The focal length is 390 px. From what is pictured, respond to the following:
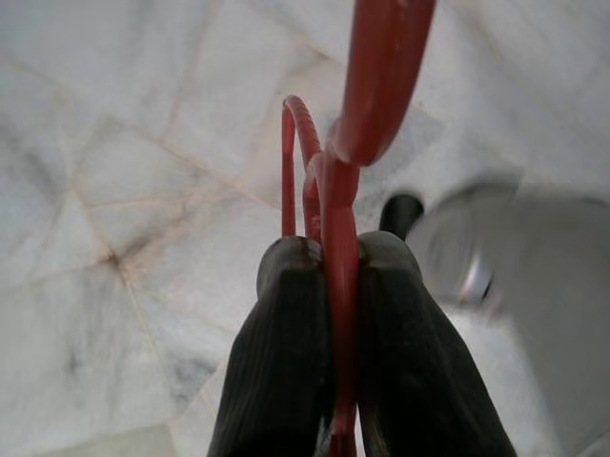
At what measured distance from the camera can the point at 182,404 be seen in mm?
694

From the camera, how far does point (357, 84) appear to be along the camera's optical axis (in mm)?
66

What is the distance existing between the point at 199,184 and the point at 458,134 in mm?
429

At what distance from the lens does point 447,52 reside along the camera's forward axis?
597 mm

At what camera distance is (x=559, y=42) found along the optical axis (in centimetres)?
58.6

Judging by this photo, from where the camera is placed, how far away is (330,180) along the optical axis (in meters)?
0.07

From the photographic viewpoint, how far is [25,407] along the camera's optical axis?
2.366 ft

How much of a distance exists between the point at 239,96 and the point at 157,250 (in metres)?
0.30

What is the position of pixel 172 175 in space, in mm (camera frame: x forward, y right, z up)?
(648, -232, 88)

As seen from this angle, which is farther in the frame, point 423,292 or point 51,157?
point 51,157

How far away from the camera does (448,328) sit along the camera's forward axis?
2.53 inches

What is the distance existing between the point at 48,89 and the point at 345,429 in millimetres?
794

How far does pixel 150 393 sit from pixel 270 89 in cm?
57.5

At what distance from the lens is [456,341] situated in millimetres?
63

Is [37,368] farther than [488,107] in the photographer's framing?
Yes

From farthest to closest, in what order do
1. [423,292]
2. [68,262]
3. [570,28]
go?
[68,262] > [570,28] > [423,292]

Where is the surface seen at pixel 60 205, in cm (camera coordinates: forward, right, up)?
(67.0, -43.8, 3.9)
